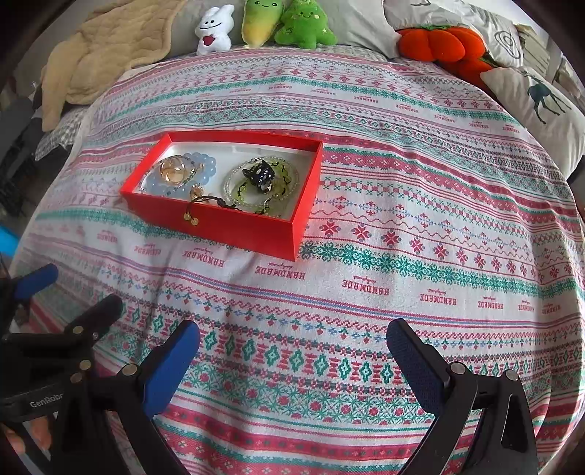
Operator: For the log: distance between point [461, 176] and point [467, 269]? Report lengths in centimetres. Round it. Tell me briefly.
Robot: Roughly 14 centimetres.
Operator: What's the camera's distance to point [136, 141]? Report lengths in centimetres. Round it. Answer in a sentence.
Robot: The camera is 26 centimetres from point [136, 141].
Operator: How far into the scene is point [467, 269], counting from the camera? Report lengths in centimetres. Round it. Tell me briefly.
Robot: Close to 18 centimetres.
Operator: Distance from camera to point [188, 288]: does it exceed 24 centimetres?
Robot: no
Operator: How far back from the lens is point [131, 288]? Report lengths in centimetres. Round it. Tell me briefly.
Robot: Roughly 18 centimetres from the viewpoint.
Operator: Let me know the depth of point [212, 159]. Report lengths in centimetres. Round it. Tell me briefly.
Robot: Close to 19 centimetres.
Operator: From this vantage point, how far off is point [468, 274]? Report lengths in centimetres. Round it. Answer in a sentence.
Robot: Its depth is about 18 centimetres.
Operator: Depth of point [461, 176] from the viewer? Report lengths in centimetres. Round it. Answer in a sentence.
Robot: Point [461, 176] sits about 23 centimetres away.
